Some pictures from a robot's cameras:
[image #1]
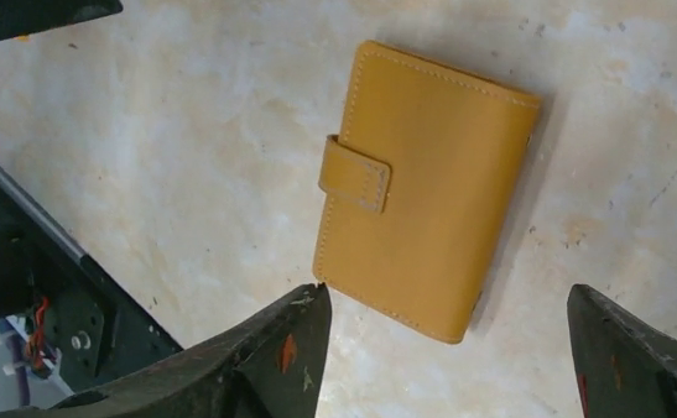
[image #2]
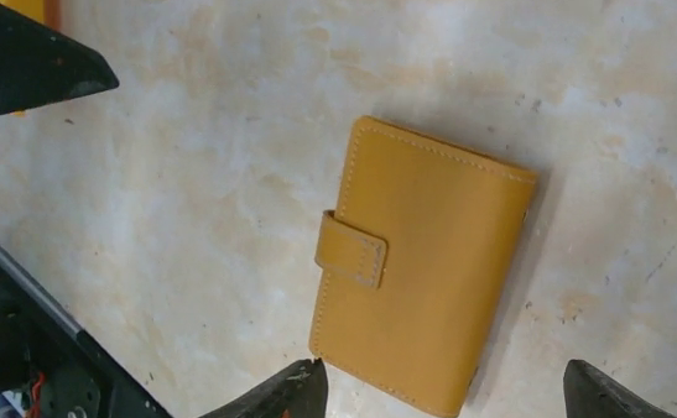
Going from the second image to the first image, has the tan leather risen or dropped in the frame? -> risen
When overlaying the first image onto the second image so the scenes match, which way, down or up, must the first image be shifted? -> down
